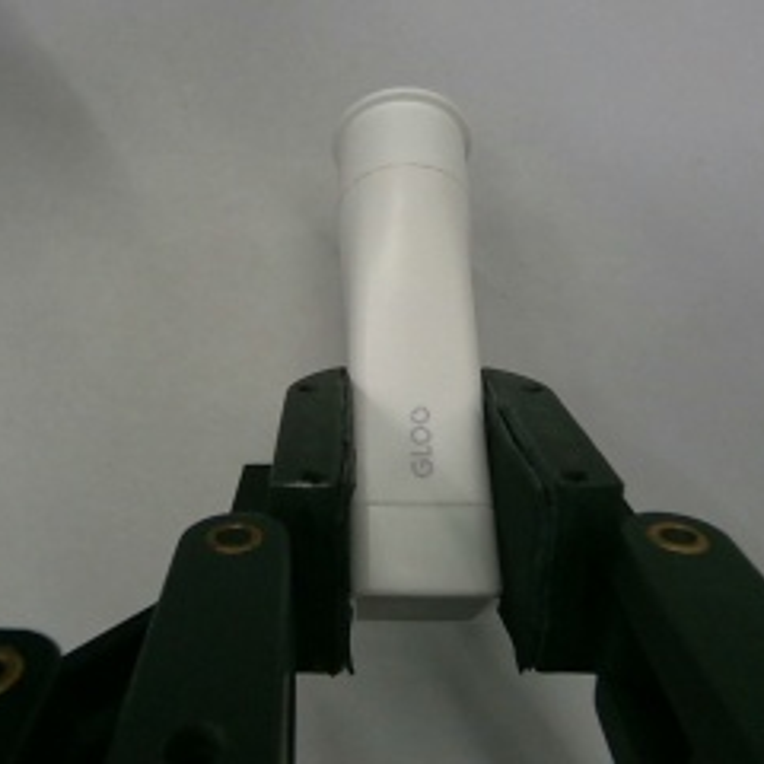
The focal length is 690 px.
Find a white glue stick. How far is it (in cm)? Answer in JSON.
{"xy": [424, 558], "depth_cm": 7.6}
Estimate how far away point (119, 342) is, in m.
0.148
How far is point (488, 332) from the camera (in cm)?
14.3
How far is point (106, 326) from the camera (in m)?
0.150
